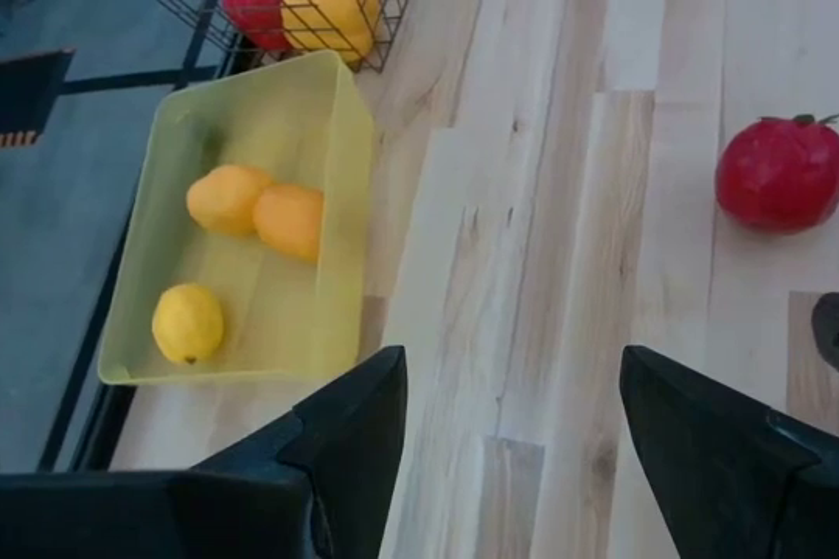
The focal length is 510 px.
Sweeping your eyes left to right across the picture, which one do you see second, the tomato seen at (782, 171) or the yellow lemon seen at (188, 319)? the tomato
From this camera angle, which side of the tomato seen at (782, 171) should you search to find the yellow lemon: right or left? left
